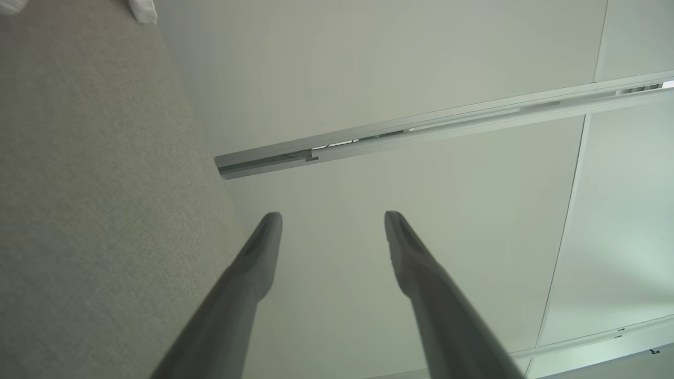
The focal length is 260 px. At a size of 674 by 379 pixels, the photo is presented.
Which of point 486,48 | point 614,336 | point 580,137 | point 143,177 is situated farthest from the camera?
point 614,336

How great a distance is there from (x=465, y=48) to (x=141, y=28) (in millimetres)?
612

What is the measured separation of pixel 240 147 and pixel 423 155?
47.1 cm

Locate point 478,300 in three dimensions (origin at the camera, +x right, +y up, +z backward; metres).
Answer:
(0.520, -0.362, -0.925)

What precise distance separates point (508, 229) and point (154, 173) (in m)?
0.93

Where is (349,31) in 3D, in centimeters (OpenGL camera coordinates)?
(2.9, 36.2, -54.1)

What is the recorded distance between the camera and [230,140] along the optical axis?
62.5cm

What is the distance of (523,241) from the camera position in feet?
2.73

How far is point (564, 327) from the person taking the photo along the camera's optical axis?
1.03 m

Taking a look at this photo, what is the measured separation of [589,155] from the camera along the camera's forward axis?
2.337 ft

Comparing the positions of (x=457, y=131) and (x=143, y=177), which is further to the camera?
(x=457, y=131)

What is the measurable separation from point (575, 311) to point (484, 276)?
50.6cm

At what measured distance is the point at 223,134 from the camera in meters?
0.62

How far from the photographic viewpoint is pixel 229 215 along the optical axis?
390 millimetres

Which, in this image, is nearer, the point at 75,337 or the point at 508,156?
the point at 75,337

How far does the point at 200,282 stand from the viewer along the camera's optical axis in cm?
26.1

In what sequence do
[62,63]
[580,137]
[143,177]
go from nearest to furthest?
[62,63], [143,177], [580,137]

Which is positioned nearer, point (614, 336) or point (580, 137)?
point (580, 137)

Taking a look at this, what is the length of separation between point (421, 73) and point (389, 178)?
266mm

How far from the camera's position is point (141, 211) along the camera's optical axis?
0.20m

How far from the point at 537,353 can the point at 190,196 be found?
1.49 m

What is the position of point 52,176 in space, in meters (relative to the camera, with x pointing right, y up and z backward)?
(-0.161, 0.014, -0.138)

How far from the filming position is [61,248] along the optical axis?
0.14m
